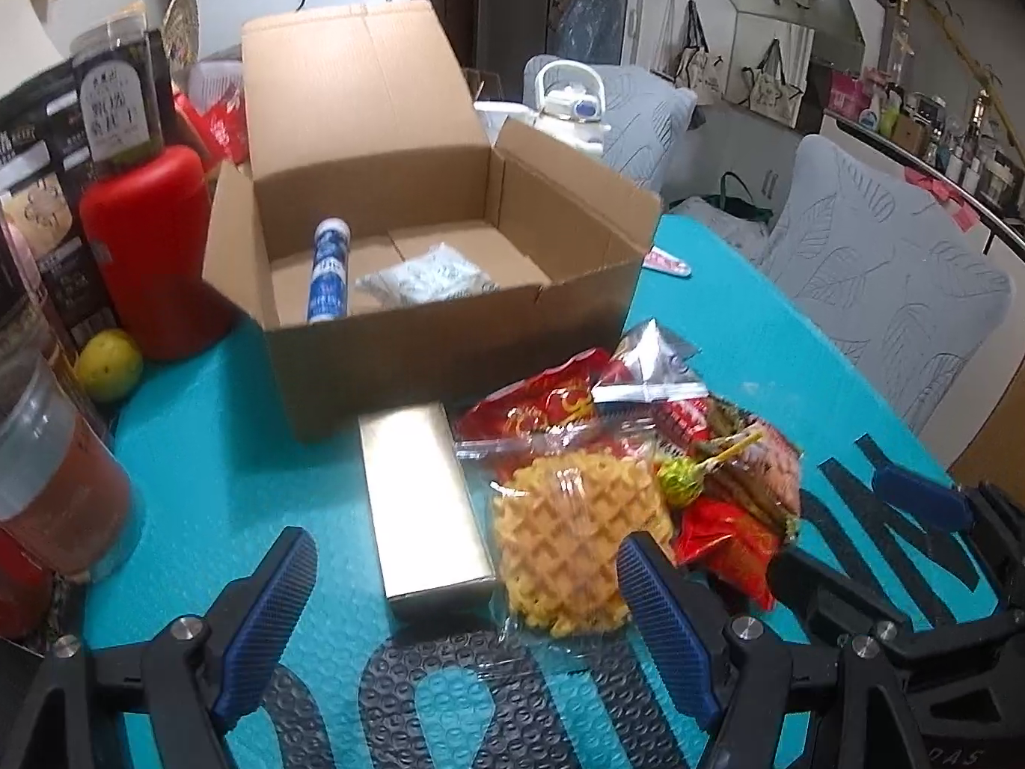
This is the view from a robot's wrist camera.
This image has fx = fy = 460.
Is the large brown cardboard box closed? No, it's open.
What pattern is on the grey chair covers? The chair covers have a leaf pattern.
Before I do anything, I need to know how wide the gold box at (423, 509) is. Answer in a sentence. Side to side, the width of the gold box at (423, 509) is about 4.3 cm.
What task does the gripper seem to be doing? Packing snacks into a cardboard box, or unpacking them
